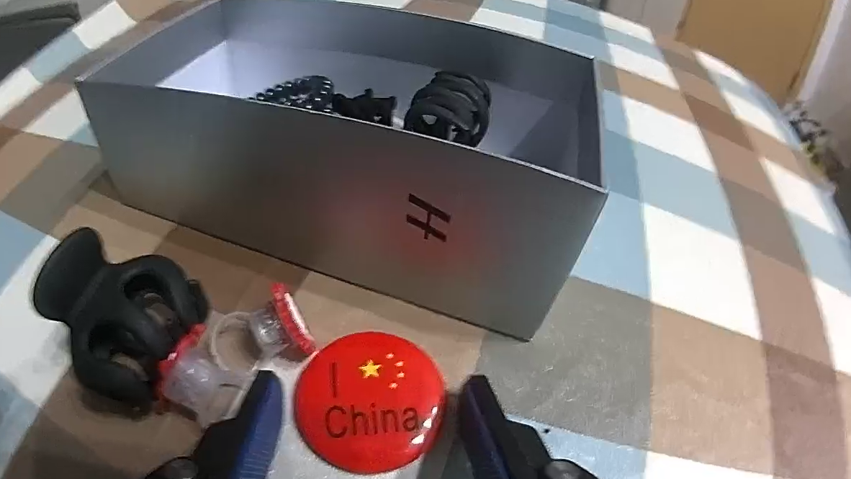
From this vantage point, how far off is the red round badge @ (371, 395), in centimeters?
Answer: 11.9 centimeters
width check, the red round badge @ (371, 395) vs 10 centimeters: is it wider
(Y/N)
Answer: N
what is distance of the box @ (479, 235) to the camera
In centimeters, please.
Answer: 11.4 centimeters
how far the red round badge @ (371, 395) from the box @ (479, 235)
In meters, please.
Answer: 0.052 meters
